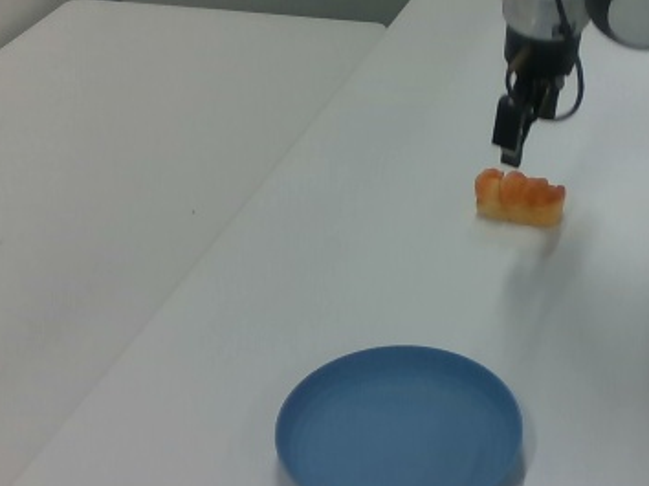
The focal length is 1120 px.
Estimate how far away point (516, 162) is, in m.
1.196
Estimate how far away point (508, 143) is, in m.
1.150
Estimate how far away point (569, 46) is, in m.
1.098
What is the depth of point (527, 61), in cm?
110.8
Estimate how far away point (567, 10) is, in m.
1.049
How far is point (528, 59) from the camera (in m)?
1.106
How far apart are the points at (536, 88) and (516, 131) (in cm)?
4.9
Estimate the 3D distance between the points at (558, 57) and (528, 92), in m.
0.049
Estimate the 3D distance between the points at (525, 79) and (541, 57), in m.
0.034
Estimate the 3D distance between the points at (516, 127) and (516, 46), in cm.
8.0
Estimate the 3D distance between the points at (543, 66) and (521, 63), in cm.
2.2
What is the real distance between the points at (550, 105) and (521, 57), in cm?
14.3
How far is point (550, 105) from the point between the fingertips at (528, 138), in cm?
4.7
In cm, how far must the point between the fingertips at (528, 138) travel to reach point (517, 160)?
5.1
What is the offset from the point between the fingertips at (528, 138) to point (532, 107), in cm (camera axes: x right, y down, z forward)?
-0.6, -2.4, -7.0
